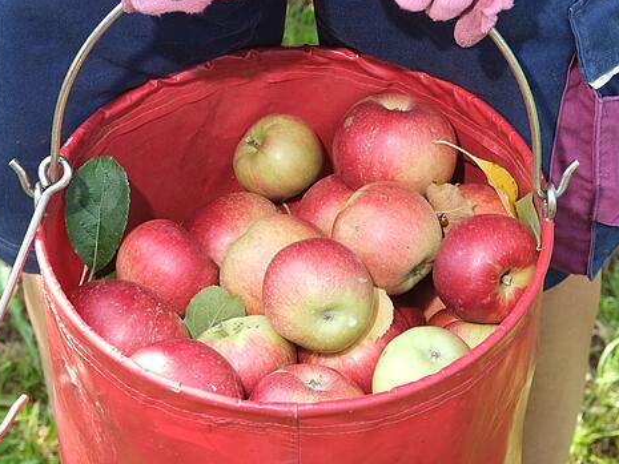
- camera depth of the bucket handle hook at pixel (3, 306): 95 centimeters
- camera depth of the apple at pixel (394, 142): 110 centimeters
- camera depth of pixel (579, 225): 112 centimeters
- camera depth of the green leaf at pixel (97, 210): 105 centimeters
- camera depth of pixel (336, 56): 112 centimeters
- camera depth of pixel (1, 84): 106 centimeters
